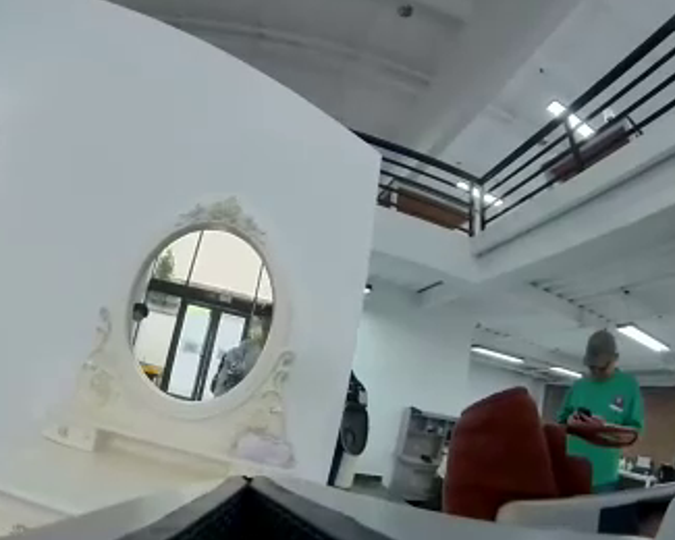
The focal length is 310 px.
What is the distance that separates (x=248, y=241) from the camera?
3.260ft

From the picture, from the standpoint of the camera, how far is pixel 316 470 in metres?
0.848

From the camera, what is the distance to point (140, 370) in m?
0.758

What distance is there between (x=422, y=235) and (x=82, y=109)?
298.8 centimetres

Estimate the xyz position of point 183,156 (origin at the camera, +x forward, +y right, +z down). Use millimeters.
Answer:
(1002, -513, -418)

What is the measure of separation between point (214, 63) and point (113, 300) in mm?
1096

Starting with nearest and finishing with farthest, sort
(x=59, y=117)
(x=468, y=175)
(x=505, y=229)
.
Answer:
(x=59, y=117) → (x=505, y=229) → (x=468, y=175)

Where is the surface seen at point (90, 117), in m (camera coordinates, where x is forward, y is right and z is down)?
(0.945, -0.905, -0.651)

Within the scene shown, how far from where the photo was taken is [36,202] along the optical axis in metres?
0.784

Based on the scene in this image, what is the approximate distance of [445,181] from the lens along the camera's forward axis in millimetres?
3697

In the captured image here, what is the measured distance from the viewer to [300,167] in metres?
1.141

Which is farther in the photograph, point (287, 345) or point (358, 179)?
point (358, 179)

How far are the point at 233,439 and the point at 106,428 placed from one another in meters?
0.367

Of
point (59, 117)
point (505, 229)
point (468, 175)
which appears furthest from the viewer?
point (468, 175)

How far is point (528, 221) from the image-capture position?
278.6 cm

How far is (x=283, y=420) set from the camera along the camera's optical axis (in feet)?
2.769

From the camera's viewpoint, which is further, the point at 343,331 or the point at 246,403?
the point at 343,331

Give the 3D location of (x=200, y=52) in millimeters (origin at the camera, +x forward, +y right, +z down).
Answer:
(1203, -537, -995)

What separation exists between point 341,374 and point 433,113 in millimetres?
4577

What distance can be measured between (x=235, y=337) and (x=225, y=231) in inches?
13.73

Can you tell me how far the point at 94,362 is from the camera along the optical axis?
2.294ft

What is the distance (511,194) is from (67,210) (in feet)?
13.046
